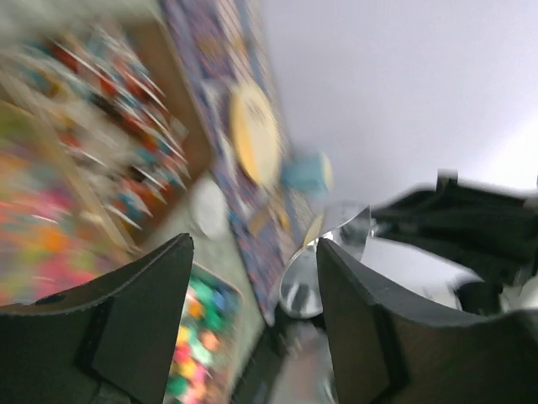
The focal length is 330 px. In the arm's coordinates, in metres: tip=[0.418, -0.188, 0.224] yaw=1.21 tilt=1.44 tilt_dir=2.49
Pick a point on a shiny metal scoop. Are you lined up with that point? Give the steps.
Shiny metal scoop: pixel (348, 229)
Where the gripper would land if lowered vertically: (0, 268)
Gap right in the image ~ 0.094 m
Gap up in the image ~ 0.030 m
Image right, in the arm's axes = (cos(yaw), sin(yaw)) = (cos(1.21), sin(1.21)) = (0.353, 0.936)
Image up, in the arm's axes = (-sin(yaw), cos(yaw)) = (-0.936, 0.353)
Move = gap right * image right + gap up * image up = 0.094 * (0.353, 0.936) + 0.030 * (-0.936, 0.353) = (0.005, 0.099) m
Goal = tip + move = (0.418, -0.188) + (0.005, 0.099) = (0.423, -0.089) m
Length of the move = sqrt(0.005**2 + 0.099**2) = 0.099 m
Lined up (within 0.02 m)? 0.099 >= 0.02, so no
